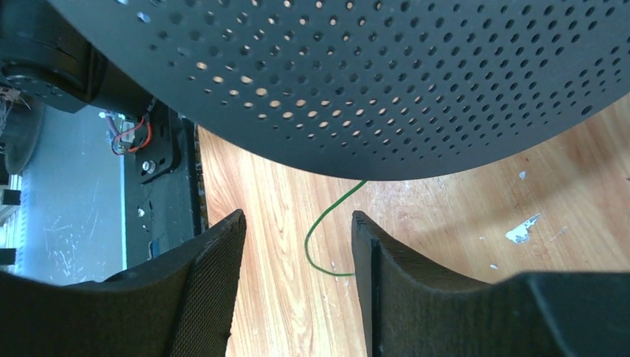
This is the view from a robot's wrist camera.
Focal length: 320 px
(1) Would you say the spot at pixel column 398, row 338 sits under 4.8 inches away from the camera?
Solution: yep
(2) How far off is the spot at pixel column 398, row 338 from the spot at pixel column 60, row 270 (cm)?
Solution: 55.0 centimeters
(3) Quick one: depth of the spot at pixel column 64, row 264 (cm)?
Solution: 44.7 centimeters
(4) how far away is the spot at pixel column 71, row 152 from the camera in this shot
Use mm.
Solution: 493 millimeters
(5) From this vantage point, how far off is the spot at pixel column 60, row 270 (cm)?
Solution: 45.4 centimeters
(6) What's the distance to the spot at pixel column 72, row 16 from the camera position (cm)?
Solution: 5.9 centimeters
